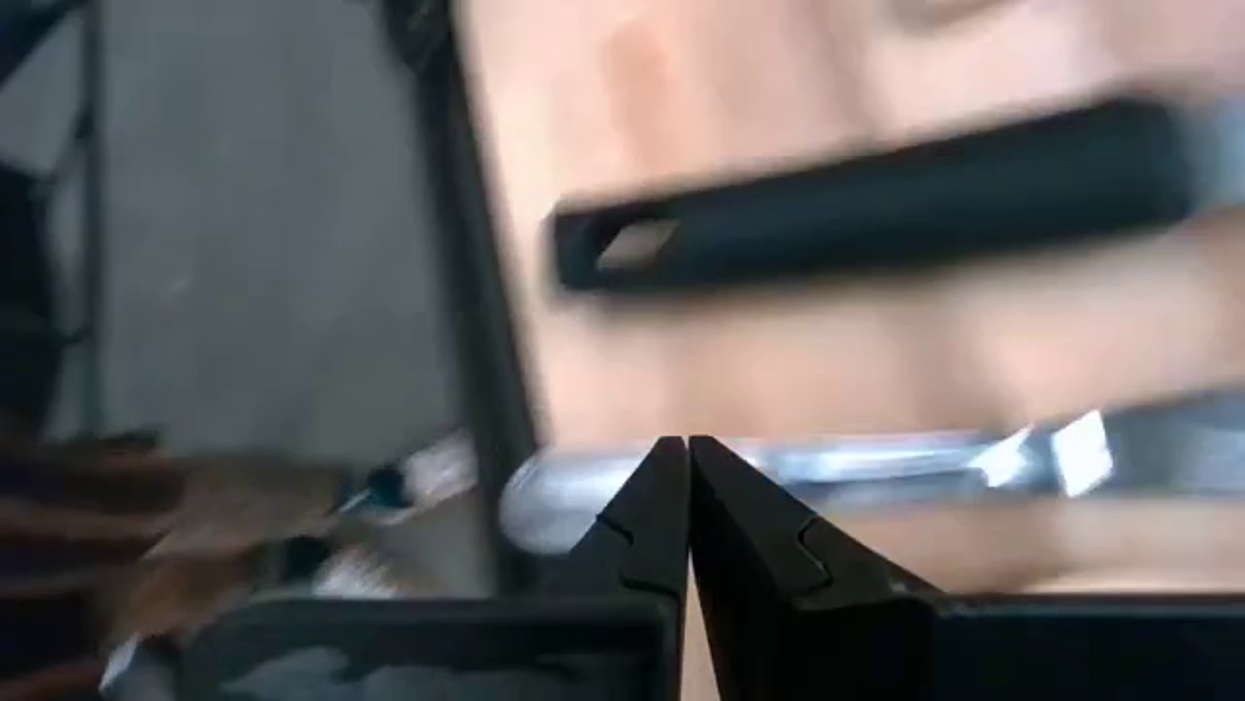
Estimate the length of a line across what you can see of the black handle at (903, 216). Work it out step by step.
Actual span ≈ 2.4 cm
Edges: (892, 151), (913, 268)
Span in the image = sqrt((913 - 892)^2 + (268 - 151)^2) = 119 px
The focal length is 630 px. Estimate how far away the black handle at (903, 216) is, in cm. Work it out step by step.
Depth = focal length * actual span / span in the image = 630 * 2.4 / 119 = 12.7 cm
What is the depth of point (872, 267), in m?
0.126
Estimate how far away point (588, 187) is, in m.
0.161
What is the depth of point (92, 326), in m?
1.470
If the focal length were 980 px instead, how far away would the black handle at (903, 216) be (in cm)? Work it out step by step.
Depth = focal length * actual span / span in the image = 980 * 2.4 / 119 = 19.8 cm
